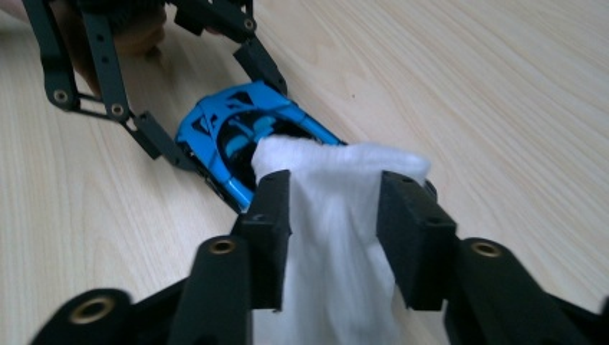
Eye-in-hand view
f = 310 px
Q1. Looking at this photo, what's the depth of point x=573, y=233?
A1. 15.9 cm

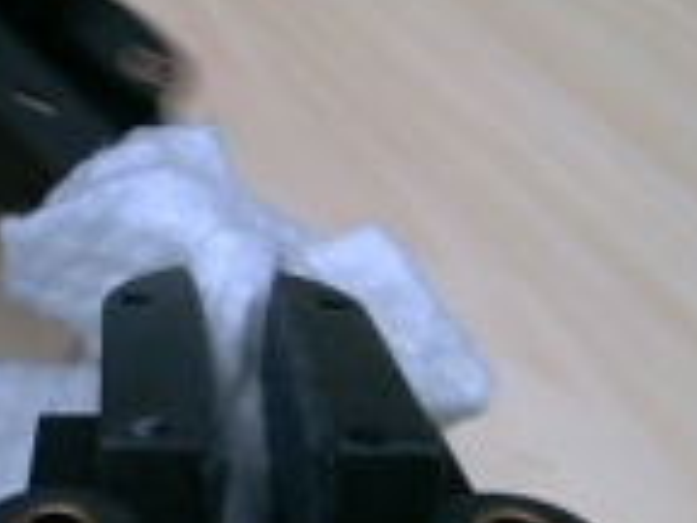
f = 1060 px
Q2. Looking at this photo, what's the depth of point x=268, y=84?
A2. 25.9 cm

